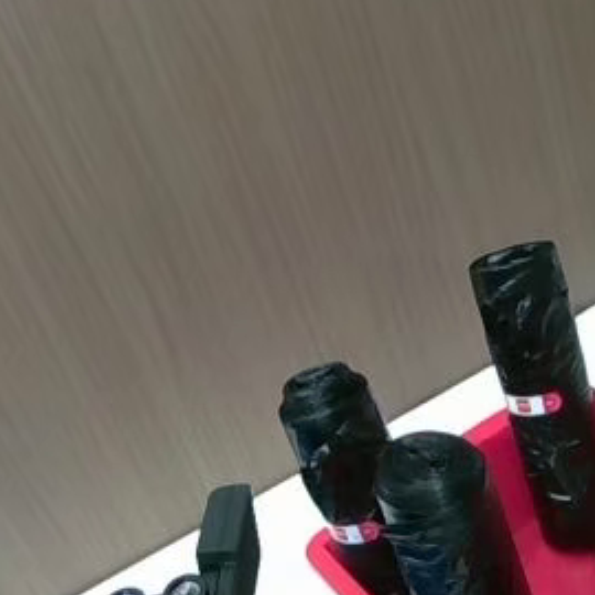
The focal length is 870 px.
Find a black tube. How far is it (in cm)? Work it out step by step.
Pixel: (448, 534)
Endpoints: (408, 582), (512, 546)
Span in the image = sqrt((512 - 408)^2 + (582 - 546)^2) = 110 px
Actual span ≈ 3.9 cm
Distance = focal length * actual span / span in the image = 870 * 3.9 / 110 = 30.8 cm
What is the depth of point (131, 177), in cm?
52.3
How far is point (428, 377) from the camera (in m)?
0.647
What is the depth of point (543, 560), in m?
0.462
